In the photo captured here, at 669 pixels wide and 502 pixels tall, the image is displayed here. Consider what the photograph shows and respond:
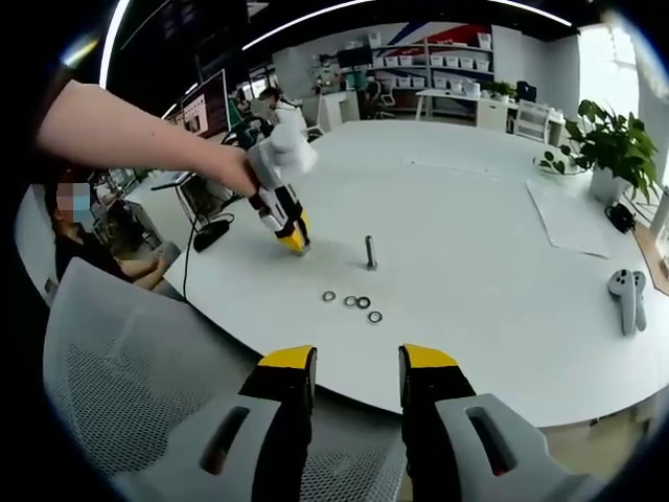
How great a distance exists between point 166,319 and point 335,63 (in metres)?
5.876

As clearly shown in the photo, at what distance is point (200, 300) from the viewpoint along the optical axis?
1.146ft

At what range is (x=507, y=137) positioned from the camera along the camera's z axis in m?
0.731

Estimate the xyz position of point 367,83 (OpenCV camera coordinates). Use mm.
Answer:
(466, -3811, 3929)

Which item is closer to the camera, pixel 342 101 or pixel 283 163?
pixel 283 163

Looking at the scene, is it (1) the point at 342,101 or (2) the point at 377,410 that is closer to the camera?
(2) the point at 377,410

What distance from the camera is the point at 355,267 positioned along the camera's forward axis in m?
0.348

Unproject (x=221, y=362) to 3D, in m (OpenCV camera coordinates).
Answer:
(-0.186, 0.165, 0.255)

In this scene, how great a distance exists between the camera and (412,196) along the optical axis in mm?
465

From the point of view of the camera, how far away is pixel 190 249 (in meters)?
0.485

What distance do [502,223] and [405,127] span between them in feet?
2.510

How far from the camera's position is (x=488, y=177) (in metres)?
0.484

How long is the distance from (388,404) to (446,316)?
5.28 inches

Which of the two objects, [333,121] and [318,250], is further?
[333,121]

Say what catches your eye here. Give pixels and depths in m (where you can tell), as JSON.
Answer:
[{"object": "grey mesh chair", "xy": [115, 356]}, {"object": "paper sheet", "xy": [570, 214]}, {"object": "steel threaded stud", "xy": [370, 252], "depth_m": 0.316}, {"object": "potted plant", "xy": [617, 146]}, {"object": "round white table", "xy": [470, 241], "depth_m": 0.341}]

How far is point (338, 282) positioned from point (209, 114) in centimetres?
78.9

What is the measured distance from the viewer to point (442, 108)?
151.32 inches

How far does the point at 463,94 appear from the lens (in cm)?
246.4
